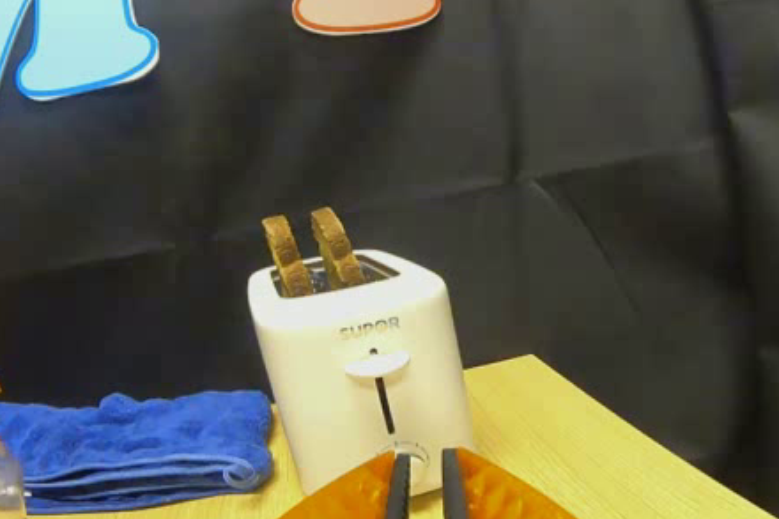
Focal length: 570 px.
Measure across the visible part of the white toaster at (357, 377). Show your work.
Actual size: about 11.6 cm
Opposite edges: (273, 395), (459, 356)
Apparent size = sqrt((459 - 273)^2 + (395 - 356)^2) = 190 px
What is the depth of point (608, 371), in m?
0.57
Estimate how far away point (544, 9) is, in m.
0.58
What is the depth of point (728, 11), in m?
0.46
